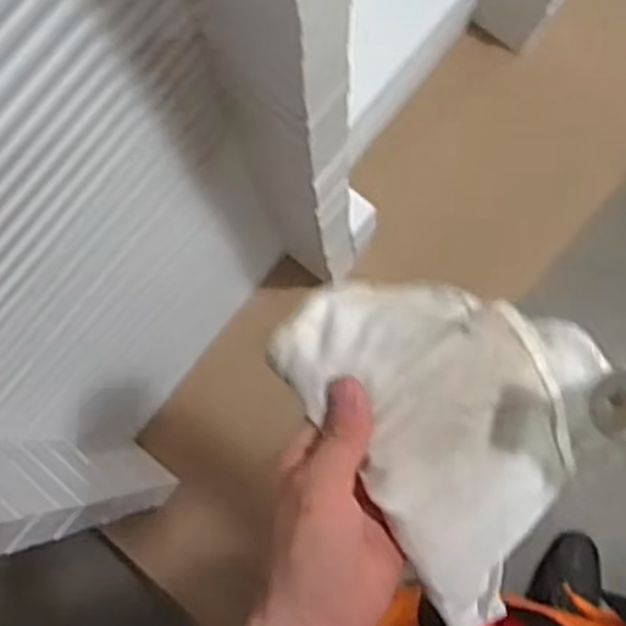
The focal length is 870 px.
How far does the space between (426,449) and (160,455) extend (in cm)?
87.0

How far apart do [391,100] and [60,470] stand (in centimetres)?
68.2

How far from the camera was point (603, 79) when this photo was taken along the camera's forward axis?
125.2 cm

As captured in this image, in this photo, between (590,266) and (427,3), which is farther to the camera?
(590,266)

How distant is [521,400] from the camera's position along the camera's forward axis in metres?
0.43

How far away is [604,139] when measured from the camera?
50.04 inches

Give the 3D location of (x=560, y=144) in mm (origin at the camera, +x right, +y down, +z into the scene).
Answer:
(352, -239, 1264)

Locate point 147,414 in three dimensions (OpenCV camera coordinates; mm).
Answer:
(-233, 142, 1210)

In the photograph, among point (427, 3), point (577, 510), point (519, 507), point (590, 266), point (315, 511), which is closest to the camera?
point (315, 511)

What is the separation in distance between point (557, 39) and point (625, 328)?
16.87 inches

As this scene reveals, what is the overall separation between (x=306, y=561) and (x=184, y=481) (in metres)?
0.88

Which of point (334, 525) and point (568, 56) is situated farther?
point (568, 56)

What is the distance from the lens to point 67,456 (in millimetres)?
929

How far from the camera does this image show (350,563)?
1.283ft

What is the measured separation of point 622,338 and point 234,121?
79.5cm

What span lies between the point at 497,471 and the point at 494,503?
0.02 meters

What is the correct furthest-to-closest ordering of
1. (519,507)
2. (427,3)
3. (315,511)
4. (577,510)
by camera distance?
1. (577,510)
2. (427,3)
3. (519,507)
4. (315,511)

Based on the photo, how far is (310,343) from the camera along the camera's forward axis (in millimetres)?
428

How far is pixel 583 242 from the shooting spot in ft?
4.28

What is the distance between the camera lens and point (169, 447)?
4.025 ft

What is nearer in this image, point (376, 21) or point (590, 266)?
point (376, 21)

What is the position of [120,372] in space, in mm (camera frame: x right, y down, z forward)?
(-242, 75, 1082)

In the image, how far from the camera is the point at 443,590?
0.43 metres
